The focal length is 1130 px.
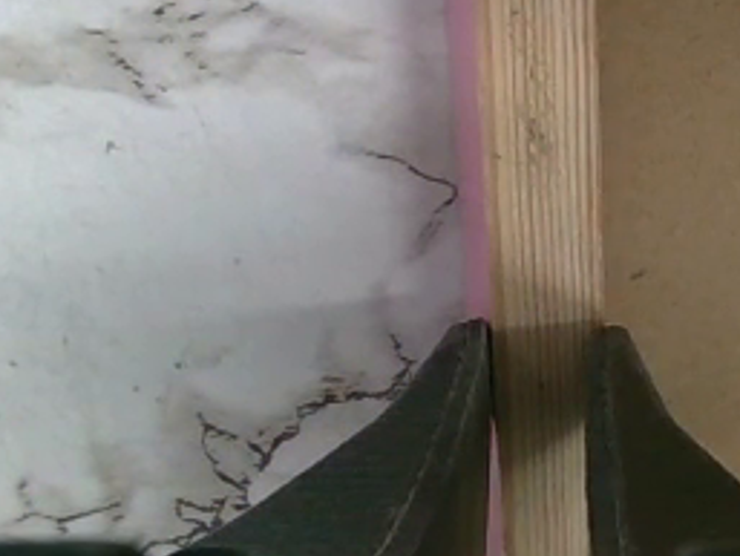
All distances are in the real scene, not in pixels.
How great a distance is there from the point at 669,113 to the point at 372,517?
85 mm

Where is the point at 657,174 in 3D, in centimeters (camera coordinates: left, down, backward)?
(-4.0, -1.4, -15.3)

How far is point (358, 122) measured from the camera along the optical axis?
0.155 metres

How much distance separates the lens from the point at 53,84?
150 millimetres

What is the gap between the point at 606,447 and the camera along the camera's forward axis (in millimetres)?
100

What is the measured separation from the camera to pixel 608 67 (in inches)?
5.80

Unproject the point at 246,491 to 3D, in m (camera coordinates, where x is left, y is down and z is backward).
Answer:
(0.017, 0.030, -0.170)

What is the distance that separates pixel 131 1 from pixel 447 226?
0.166 feet

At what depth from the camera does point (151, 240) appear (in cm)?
15.7

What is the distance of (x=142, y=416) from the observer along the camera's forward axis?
16.4 centimetres

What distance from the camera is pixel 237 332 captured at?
162 millimetres

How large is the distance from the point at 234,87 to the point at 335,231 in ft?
0.078

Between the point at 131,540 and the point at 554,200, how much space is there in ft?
0.257

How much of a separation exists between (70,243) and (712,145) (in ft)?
0.285

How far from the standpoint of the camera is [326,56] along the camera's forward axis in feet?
0.498

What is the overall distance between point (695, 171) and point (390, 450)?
0.074 meters

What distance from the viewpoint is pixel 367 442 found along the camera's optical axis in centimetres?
10.5

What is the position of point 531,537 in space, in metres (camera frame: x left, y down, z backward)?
(-0.022, 0.035, -0.155)
